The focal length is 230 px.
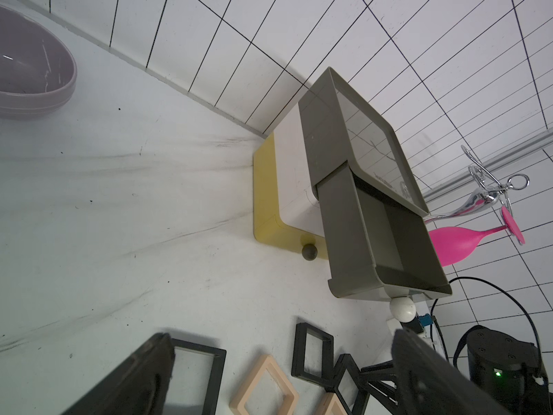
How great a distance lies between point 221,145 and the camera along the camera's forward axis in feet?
1.479

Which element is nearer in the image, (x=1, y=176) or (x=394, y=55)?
(x=1, y=176)

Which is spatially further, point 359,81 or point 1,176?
point 359,81

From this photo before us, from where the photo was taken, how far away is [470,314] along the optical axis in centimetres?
68.7

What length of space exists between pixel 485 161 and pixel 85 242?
38.45 inches

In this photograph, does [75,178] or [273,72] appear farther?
[273,72]

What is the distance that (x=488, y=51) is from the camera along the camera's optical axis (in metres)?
0.462

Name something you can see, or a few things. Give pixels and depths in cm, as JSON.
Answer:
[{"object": "white tier", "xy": [292, 179], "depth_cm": 34.8}]

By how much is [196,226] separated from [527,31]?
0.680 metres

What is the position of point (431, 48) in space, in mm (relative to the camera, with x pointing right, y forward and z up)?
(299, 451, 288)

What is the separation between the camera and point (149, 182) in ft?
1.061

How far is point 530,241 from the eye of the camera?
0.623m

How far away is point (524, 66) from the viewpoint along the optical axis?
0.489 meters

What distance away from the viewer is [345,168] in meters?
0.276

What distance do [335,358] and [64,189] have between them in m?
0.460

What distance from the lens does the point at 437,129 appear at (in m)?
0.612

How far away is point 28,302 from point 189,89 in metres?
0.410

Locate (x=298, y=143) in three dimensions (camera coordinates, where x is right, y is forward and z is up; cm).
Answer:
(3.4, 36.5, 9.4)
